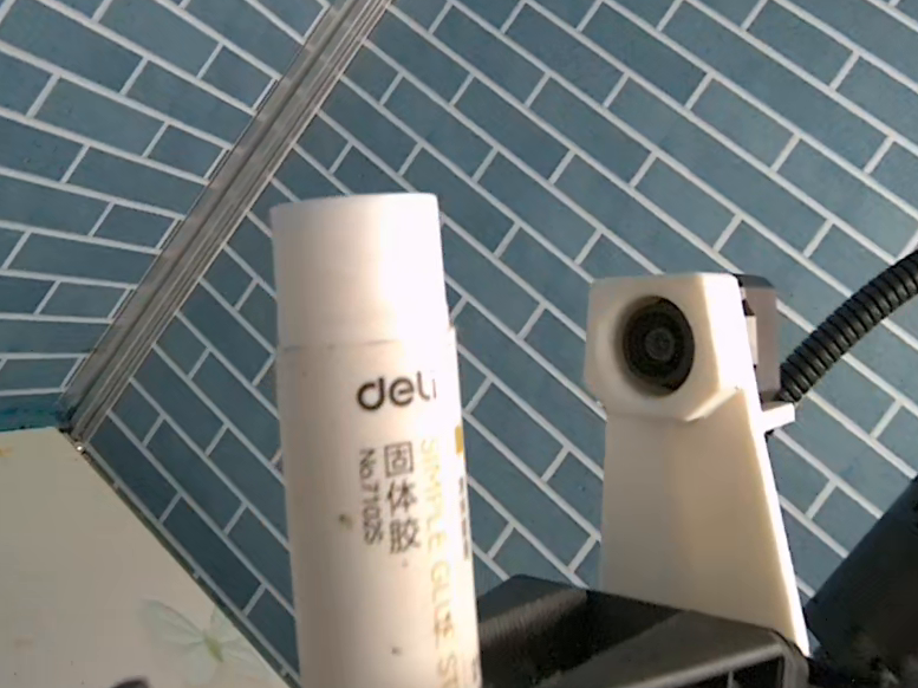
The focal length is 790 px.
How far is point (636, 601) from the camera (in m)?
0.18
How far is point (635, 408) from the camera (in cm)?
19.1
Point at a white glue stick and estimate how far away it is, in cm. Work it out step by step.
Position in the image: (372, 456)
Edges: (290, 551), (469, 537)
Size in the image = √((469 − 290)² + (551 − 537)²) = 180 px
True size ≈ 2.4 cm
Depth = focal length × true size / size in the image = 790 × 2.4 / 180 = 10.5 cm
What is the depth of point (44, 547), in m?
0.62
